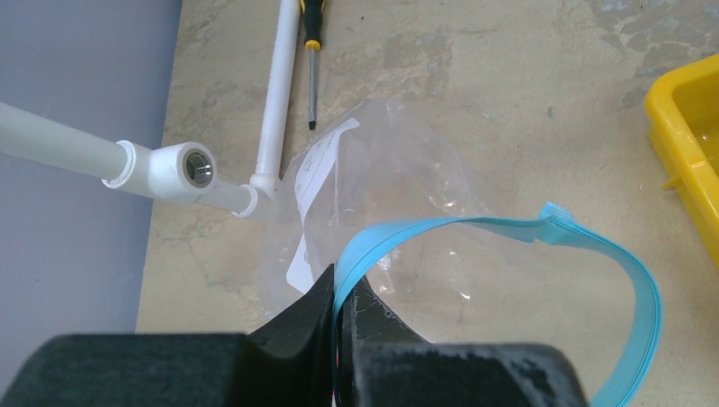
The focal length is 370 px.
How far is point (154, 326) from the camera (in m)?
0.43
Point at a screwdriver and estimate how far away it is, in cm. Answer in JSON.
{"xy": [313, 41], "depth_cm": 41.3}
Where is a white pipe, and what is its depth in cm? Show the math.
Position in the image: (38, 140)
Edge pixels: (51, 165), (65, 125)
Size in the image = √((65 - 51)² + (165 - 125)²) = 42 px
Physical size ≈ 2.4 cm
Depth = focal length × physical size / size in the image = 370 × 2.4 / 42 = 21.1 cm
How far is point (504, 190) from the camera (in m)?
0.32
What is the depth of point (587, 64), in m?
0.31
